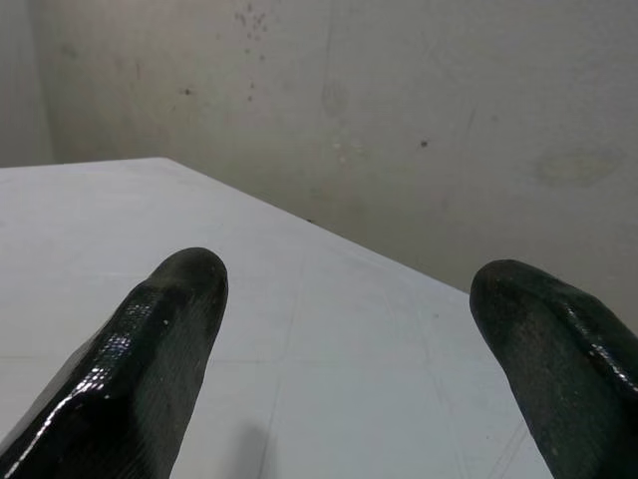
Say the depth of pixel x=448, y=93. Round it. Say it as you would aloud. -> fifty centimetres
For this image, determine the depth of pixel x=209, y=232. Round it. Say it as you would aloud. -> forty-nine centimetres
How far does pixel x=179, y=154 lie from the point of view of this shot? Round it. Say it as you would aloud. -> ninety-one centimetres
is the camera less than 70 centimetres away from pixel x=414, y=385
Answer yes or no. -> yes
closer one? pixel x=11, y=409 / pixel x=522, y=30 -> pixel x=11, y=409
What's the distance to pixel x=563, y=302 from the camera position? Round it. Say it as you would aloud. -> seven centimetres
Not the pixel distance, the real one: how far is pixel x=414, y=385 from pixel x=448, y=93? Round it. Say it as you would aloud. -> thirty-seven centimetres
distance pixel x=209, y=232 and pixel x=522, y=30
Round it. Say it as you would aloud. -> forty-two centimetres
